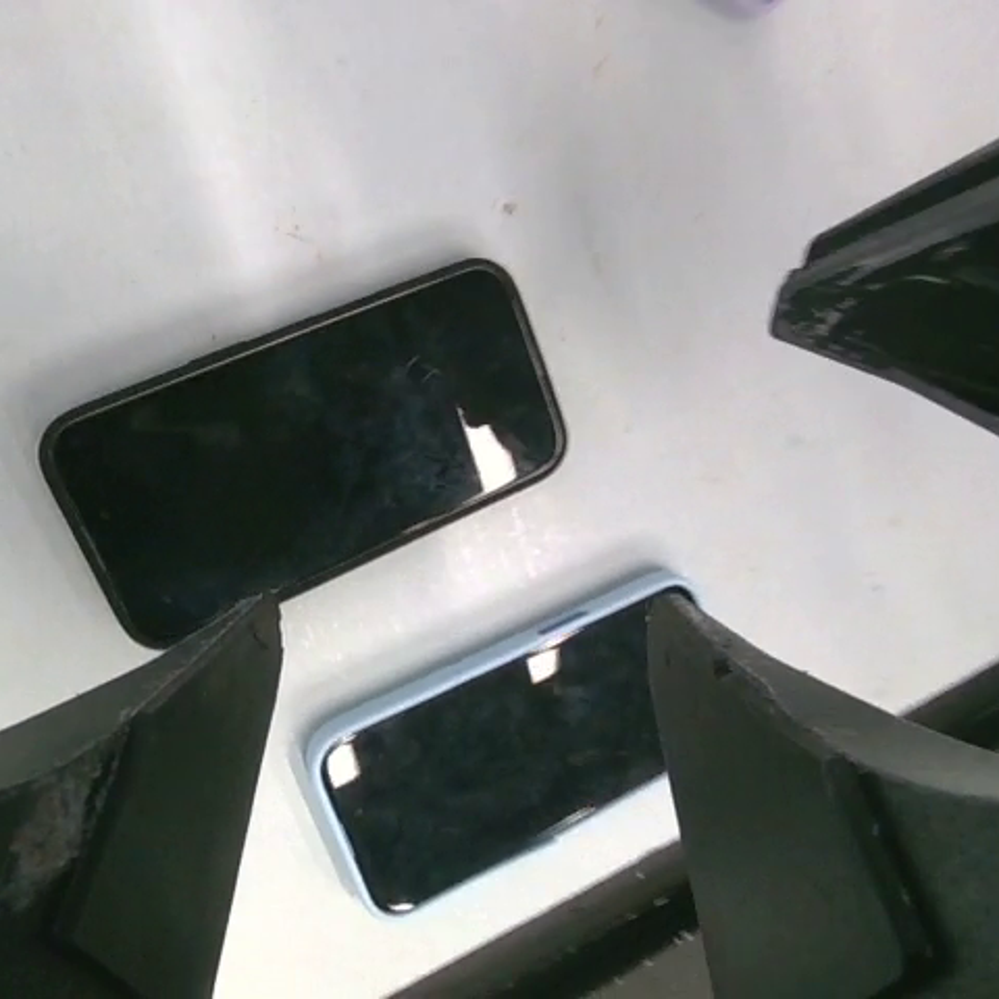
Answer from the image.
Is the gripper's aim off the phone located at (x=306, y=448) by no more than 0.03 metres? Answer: No
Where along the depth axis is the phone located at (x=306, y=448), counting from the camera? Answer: 0.248 metres
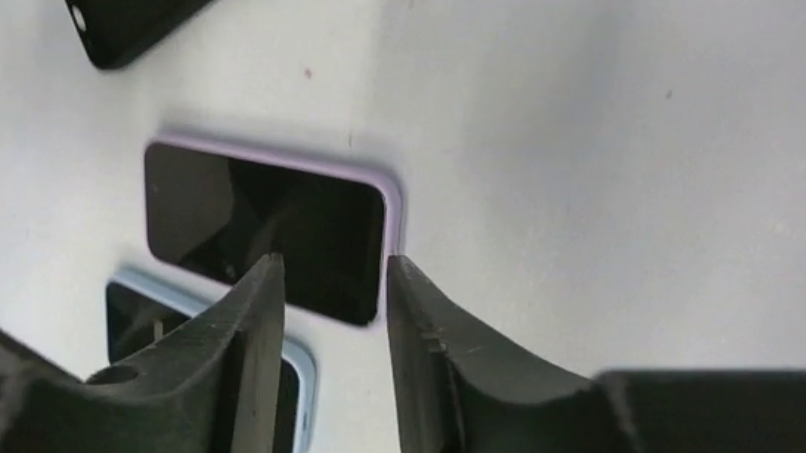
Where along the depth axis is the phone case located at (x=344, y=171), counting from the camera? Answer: 0.260 metres
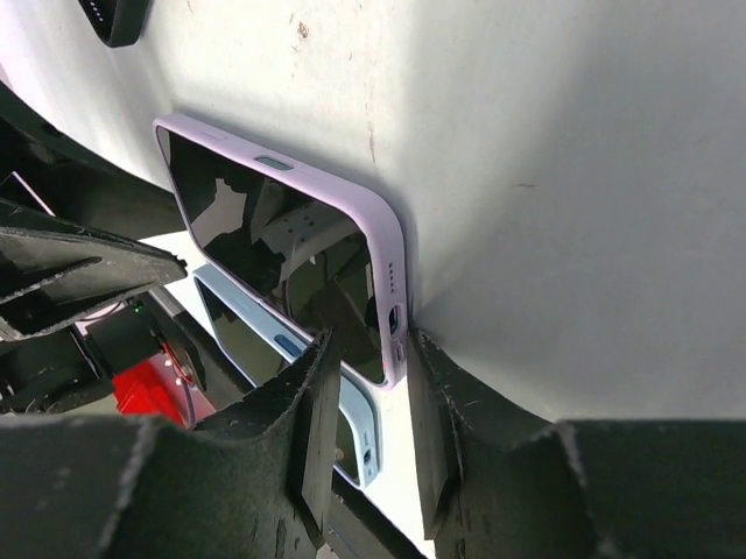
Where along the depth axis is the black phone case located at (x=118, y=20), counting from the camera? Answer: 0.179 metres
